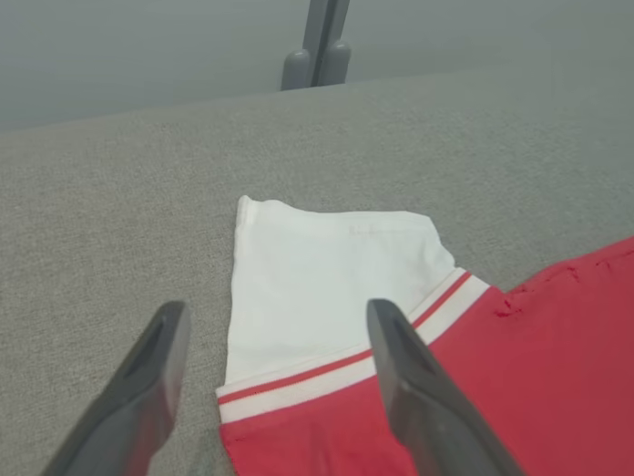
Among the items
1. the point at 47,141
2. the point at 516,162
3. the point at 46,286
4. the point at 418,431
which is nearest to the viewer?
the point at 418,431

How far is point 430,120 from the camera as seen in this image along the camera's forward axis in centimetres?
39.3

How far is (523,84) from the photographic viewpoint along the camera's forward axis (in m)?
0.476

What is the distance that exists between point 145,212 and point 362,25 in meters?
0.553

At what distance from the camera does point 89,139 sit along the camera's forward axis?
0.320m

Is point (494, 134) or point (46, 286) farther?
point (494, 134)

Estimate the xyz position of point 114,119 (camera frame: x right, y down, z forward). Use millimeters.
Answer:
(-158, -93, 346)

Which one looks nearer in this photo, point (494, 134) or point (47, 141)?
point (47, 141)

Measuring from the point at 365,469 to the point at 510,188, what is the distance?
0.235 metres

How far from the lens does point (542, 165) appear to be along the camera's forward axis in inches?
14.60

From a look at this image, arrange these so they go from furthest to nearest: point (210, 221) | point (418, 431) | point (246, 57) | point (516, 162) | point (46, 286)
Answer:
1. point (246, 57)
2. point (516, 162)
3. point (210, 221)
4. point (46, 286)
5. point (418, 431)

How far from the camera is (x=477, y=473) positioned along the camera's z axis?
2.51 inches

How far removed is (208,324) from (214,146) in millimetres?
152

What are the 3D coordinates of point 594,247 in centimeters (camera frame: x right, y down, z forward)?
(18.9, 0.7, 31.7)

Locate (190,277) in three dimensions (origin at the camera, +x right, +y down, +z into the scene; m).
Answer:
(-0.069, 0.022, 0.244)

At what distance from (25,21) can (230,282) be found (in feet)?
1.467

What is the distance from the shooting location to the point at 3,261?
23.4 cm

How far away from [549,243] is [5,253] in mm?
337

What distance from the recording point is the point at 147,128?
0.340m

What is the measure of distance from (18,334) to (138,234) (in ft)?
0.266

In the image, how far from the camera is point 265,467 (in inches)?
7.40

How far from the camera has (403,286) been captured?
0.258 m

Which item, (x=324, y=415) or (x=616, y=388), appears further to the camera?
(x=616, y=388)
